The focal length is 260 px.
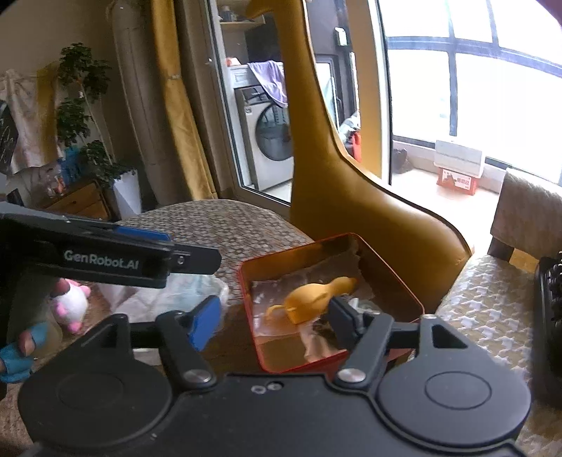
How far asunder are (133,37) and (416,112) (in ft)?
7.711

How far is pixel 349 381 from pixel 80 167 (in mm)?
2230

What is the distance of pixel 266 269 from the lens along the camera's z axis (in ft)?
1.217

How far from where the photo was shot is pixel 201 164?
1.693 metres

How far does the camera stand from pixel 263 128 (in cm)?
180.2

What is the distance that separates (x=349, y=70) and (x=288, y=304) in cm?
273.5

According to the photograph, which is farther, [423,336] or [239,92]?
[239,92]

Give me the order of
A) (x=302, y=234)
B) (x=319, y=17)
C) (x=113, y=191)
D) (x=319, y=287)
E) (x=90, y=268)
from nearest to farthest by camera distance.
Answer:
(x=90, y=268)
(x=319, y=287)
(x=302, y=234)
(x=113, y=191)
(x=319, y=17)

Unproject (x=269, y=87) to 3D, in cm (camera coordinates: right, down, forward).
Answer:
(-5.0, -111.0, 166.6)

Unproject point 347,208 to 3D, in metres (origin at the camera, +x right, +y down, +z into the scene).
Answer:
(0.198, -0.087, 0.706)

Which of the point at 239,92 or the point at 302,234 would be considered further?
the point at 239,92

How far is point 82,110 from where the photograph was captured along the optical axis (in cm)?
130.7

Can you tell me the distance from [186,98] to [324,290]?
64.84 inches

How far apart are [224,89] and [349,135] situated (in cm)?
135.6

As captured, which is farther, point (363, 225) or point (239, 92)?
point (239, 92)

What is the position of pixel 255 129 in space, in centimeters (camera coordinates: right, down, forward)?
(-15.1, -79.4, 176.6)

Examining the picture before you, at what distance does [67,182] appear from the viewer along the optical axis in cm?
150.3

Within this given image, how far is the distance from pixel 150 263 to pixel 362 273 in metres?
0.313

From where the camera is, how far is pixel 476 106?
4.712 ft

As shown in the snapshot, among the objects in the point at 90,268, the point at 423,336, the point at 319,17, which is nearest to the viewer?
the point at 423,336

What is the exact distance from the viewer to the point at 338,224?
29.44 inches

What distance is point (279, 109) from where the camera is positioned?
5.938ft

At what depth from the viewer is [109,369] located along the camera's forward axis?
5.1 cm
